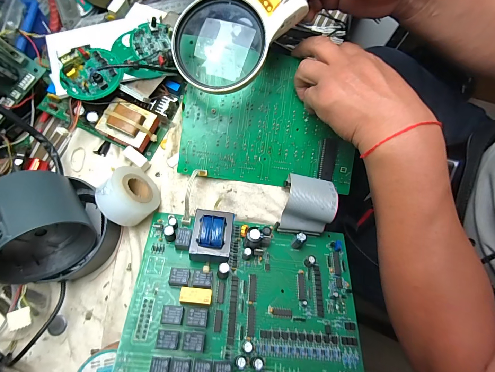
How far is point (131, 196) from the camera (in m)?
0.275
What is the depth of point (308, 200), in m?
0.271
